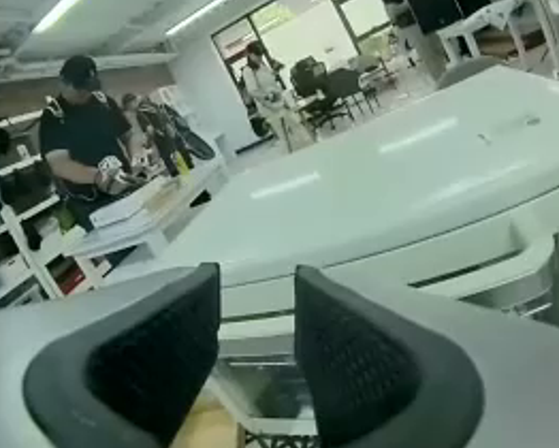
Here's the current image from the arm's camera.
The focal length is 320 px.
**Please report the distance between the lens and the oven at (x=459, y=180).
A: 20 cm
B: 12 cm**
A: 20 cm

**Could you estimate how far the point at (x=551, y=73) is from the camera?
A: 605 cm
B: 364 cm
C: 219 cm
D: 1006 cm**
C: 219 cm

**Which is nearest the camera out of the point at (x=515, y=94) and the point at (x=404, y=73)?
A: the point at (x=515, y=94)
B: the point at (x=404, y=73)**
A: the point at (x=515, y=94)

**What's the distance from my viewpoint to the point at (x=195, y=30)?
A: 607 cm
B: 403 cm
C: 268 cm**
B: 403 cm

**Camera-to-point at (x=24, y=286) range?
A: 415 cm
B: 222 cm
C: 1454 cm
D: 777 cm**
B: 222 cm

